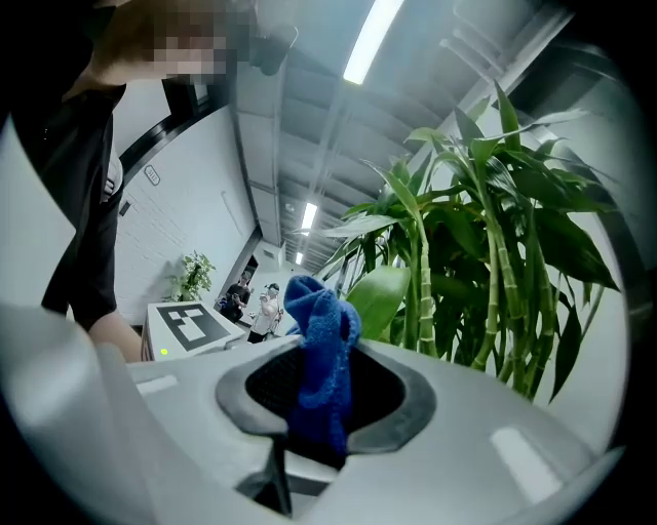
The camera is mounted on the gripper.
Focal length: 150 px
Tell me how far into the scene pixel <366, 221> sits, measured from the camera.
approximately 0.24 m
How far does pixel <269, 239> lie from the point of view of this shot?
approximately 4.49 m
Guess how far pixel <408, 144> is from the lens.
approximately 1.49 m
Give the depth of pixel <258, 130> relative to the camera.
approximately 1.49 m
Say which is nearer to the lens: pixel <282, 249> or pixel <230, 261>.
pixel <230, 261>
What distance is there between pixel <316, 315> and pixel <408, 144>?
approximately 2.24 m
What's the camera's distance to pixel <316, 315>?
approximately 0.09 m
